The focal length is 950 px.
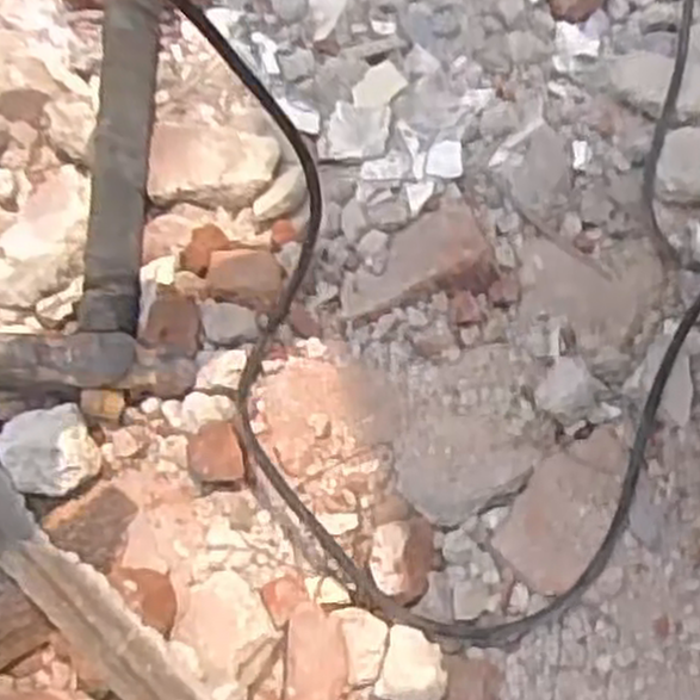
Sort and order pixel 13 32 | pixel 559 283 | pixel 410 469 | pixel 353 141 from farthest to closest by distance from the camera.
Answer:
1. pixel 13 32
2. pixel 353 141
3. pixel 559 283
4. pixel 410 469

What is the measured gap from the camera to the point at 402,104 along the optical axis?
65.4cm

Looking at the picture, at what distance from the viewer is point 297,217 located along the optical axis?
620mm

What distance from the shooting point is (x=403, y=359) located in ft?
1.835

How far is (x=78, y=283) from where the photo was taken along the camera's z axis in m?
0.582

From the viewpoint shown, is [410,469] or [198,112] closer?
[410,469]

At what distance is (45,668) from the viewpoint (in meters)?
0.483

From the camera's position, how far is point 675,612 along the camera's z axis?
462 mm

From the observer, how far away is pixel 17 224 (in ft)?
2.046

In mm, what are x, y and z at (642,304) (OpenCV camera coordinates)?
(173, -25, 560)

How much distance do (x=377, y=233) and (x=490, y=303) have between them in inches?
3.30

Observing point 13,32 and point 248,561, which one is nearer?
point 248,561

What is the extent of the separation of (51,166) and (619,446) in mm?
405

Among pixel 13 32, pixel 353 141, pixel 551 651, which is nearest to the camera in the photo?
pixel 551 651

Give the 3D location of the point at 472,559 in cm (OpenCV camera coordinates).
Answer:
(6.6, 11.3, 49.6)

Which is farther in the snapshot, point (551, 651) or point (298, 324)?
point (298, 324)

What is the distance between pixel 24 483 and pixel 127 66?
0.889ft

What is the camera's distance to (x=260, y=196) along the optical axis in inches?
25.12

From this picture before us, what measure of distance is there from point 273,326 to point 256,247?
72 millimetres

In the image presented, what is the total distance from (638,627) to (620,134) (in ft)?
1.070

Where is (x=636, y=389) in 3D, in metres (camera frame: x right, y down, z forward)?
(0.158, 0.022, 0.515)

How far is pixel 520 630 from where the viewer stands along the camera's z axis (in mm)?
464

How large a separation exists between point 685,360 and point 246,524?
10.15 inches
